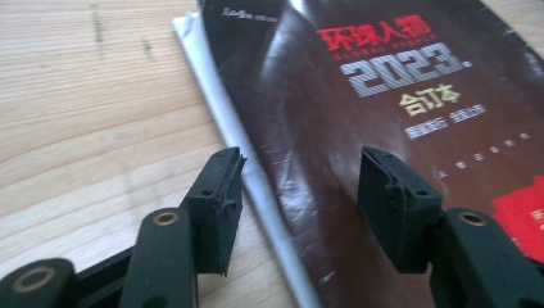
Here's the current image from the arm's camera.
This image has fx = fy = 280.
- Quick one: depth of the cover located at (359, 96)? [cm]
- 14.0 cm
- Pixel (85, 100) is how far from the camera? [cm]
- 12.4 cm
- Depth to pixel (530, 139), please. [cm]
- 15.2 cm
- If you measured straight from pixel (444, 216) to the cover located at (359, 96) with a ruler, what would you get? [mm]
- 85 mm
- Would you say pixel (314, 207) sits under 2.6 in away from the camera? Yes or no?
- no
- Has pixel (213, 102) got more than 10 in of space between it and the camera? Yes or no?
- no
